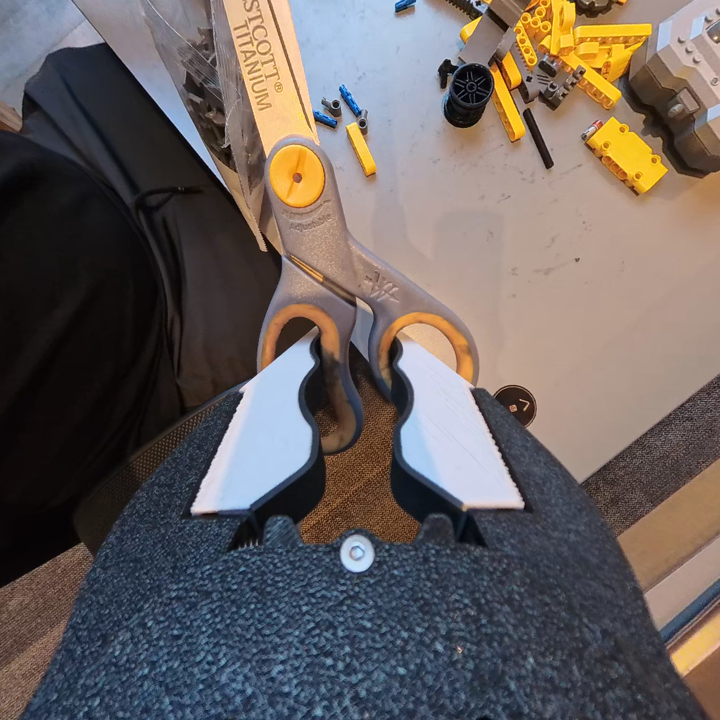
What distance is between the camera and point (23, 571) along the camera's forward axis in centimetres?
31.0

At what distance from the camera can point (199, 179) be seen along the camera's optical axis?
0.347 meters

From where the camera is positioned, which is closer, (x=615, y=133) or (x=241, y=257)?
(x=615, y=133)

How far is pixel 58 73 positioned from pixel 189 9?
39.5cm

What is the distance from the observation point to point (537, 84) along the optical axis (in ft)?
0.731

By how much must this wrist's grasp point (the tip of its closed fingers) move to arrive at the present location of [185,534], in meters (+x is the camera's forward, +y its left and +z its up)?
(-0.095, 0.033, -0.047)

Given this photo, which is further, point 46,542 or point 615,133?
point 46,542

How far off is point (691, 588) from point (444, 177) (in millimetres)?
282

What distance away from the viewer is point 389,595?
4.7cm

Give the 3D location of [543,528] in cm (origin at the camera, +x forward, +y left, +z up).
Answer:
(5.9, -3.6, -3.3)

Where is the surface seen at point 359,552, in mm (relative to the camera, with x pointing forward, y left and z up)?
(52, 0, -33)

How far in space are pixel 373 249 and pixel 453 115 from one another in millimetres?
113

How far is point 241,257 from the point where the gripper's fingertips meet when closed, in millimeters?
247

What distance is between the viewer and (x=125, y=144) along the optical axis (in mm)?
327

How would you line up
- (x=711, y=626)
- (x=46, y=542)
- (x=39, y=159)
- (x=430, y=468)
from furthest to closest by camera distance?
(x=46, y=542) → (x=39, y=159) → (x=711, y=626) → (x=430, y=468)

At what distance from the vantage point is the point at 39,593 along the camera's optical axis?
0.937 m

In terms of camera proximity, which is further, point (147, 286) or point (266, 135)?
point (147, 286)

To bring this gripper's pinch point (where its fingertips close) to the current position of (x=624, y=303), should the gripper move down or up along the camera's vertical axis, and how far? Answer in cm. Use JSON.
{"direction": "up", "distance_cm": 2.8}

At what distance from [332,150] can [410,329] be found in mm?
152

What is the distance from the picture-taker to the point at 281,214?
9.7cm

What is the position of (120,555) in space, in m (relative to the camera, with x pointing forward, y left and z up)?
(0.055, 0.043, -0.035)

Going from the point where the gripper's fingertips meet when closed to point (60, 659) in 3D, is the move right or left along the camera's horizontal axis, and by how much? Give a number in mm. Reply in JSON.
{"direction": "left", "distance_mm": 43}

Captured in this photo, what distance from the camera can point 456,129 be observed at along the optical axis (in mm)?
231

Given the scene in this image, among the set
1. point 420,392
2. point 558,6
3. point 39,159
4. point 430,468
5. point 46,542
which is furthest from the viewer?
point 46,542

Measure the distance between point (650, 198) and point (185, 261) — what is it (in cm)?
42.1

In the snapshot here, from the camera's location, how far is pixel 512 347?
0.754 ft

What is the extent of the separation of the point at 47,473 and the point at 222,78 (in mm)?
331
